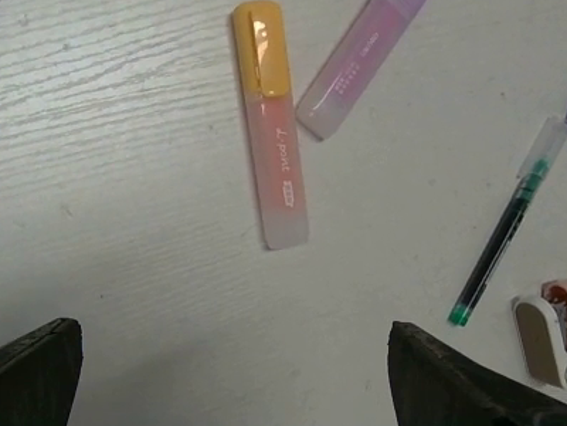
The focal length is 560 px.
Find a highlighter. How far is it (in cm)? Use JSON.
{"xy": [260, 41], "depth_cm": 25.8}
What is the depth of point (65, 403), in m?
0.14
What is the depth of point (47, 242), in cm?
25.2
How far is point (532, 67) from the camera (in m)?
0.33
